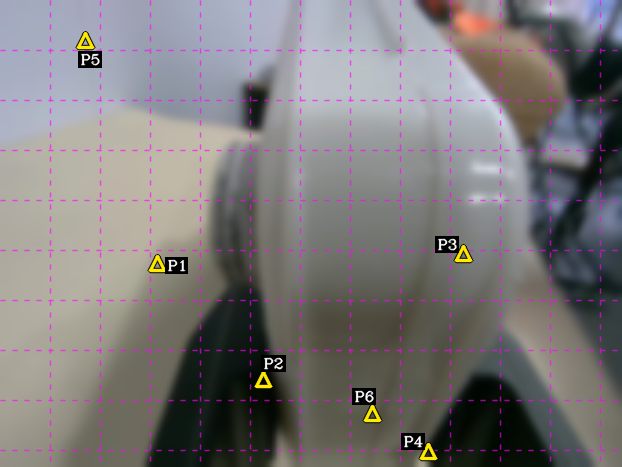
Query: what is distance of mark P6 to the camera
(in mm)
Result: 61mm
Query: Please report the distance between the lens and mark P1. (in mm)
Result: 326mm
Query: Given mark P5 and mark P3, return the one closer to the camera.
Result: Mark P3
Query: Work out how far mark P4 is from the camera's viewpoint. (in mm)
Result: 71mm
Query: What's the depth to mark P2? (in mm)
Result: 62mm
